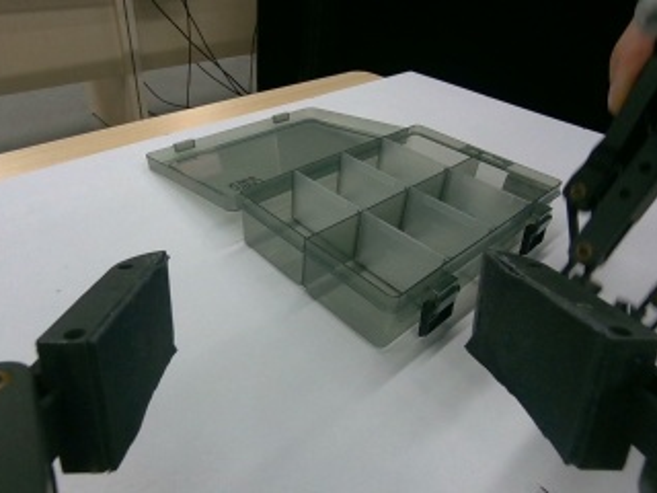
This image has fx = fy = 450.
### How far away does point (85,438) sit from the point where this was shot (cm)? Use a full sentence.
The depth of point (85,438) is 6.4 centimetres.

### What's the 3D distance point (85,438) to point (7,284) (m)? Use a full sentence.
The distance of point (85,438) from point (7,284) is about 0.246 metres.

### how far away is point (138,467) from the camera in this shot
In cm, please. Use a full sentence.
Point (138,467) has a depth from the camera of 18.1 centimetres.

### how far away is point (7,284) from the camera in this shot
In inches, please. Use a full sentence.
The z-distance from the camera to point (7,284) is 9.9 inches.

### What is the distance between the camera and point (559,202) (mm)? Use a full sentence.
In camera coordinates, point (559,202) has a depth of 395 millimetres.

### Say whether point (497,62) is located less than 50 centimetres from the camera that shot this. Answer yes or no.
no

